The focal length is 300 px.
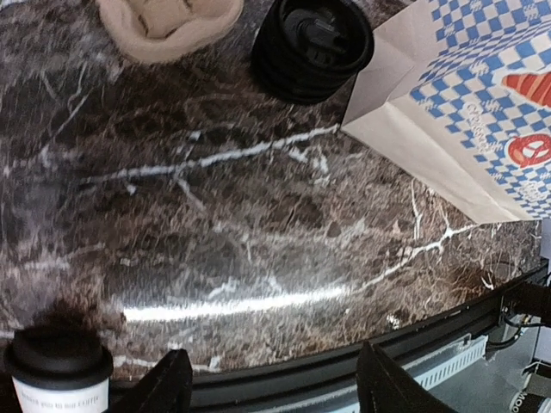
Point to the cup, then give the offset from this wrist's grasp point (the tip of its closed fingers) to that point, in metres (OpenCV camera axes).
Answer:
[58,379], offset (-0.137, 0.056, 0.042)

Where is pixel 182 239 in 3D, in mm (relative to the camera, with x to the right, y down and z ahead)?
(-72, 27, 241)

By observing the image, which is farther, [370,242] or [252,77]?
[370,242]

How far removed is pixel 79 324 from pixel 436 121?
34.9 centimetres

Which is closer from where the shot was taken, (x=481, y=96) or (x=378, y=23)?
(x=481, y=96)

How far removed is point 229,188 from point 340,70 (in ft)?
0.443

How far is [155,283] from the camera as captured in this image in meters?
0.232

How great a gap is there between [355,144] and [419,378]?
331mm

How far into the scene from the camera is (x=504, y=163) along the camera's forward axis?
0.204 meters

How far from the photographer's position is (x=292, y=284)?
0.272m

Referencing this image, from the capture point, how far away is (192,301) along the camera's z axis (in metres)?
0.242

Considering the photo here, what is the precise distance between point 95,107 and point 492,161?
35.5 cm

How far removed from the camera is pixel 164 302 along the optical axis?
0.234 meters

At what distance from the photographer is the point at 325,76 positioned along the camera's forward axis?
20.7cm

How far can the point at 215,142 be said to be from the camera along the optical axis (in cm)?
25.1

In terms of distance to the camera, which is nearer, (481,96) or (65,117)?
(481,96)

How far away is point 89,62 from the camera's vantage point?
8.36 inches

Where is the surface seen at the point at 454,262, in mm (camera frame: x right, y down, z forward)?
(260, 77, 352)
